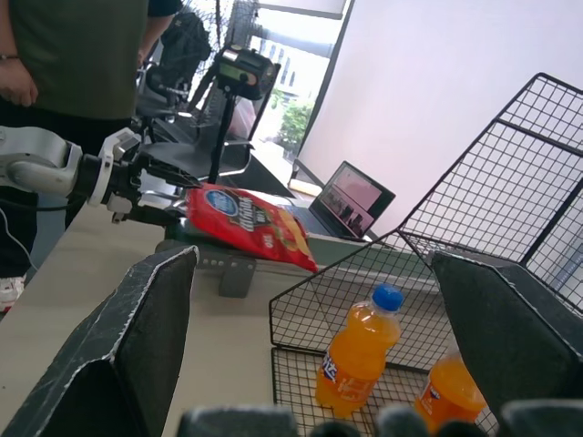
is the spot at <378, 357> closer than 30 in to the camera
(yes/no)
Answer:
Yes.
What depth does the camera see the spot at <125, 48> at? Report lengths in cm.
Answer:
92.7
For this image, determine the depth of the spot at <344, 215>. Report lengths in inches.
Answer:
43.7
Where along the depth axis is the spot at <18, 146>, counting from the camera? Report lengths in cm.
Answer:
37.0
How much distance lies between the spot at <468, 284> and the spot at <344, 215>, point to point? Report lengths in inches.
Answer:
40.7
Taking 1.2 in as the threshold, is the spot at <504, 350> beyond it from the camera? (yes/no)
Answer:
Yes.
